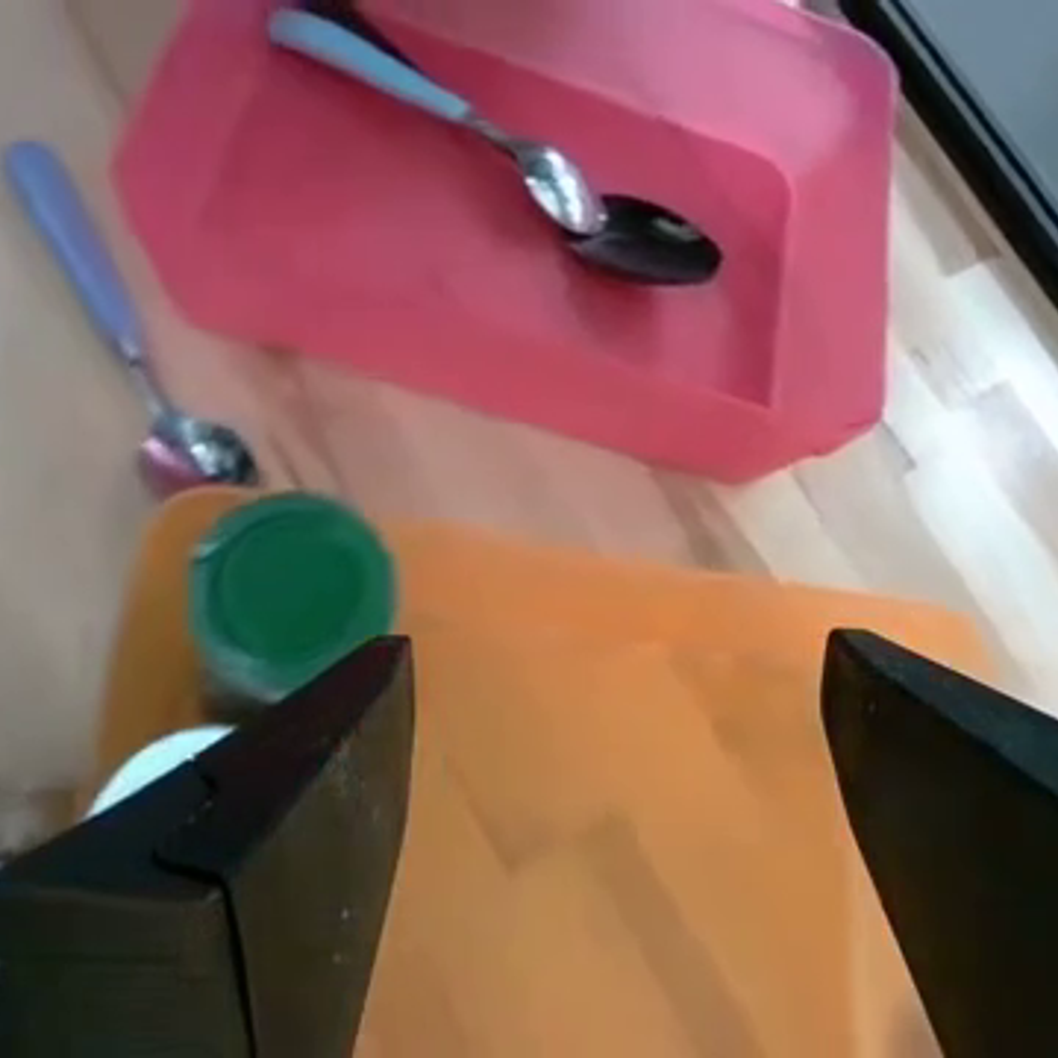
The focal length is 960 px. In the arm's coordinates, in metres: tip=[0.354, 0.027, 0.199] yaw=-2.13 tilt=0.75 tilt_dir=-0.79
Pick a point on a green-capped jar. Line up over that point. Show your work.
Green-capped jar: at (292, 586)
Going straight down, the gripper lands at: (445, 819)
Offset right in the image ~ -0.047 m
Offset up in the image ~ 0.039 m
Image right, in the arm's axes = (cos(yaw), sin(yaw)) = (cos(-2.13), sin(-2.13)) = (-0.531, -0.848)
Image up, in the arm's axes = (-sin(yaw), cos(yaw)) = (0.848, -0.531)
Move = offset right * image right + offset up * image up = -0.047 * (-0.531, -0.848) + 0.039 * (0.848, -0.531) = (0.058, 0.019) m
Goal = tip + move = (0.354, 0.027) + (0.058, 0.019) = (0.412, 0.046) m
Length of the move = sqrt(0.058**2 + 0.019**2) = 0.061 m
Already lined up (within 0.02 m)? 0.061 >= 0.02, so no
